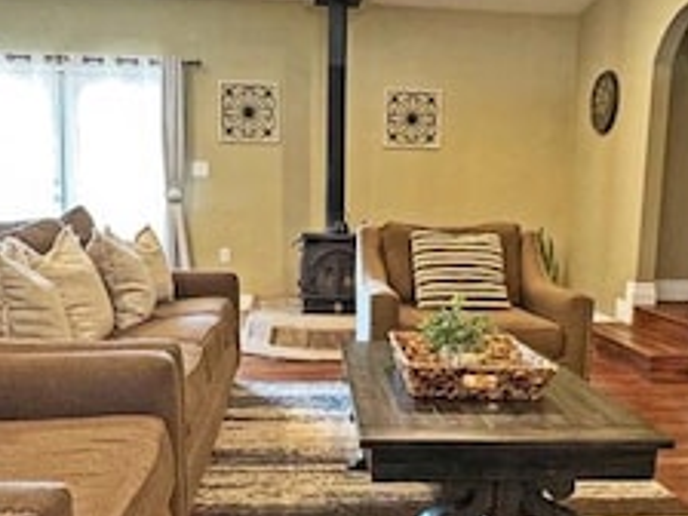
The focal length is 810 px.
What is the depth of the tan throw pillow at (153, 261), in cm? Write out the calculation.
Edges: (140, 228), (172, 300)
Physical size ≈ 35.1 cm
Size in pixels = sqrt((172 - 140)^2 + (300 - 228)^2) = 79 px
Depth = focal length * physical size / size in pixels = 810 * 35.1 / 79 = 359.9 cm
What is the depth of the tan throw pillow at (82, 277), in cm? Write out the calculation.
Edges: (56, 233), (105, 339)
Physical size ≈ 40.0 cm
Size in pixels = sqrt((105 - 56)^2 + (339 - 233)^2) = 117 px
Depth = focal length * physical size / size in pixels = 810 * 40.0 / 117 = 276.9 cm
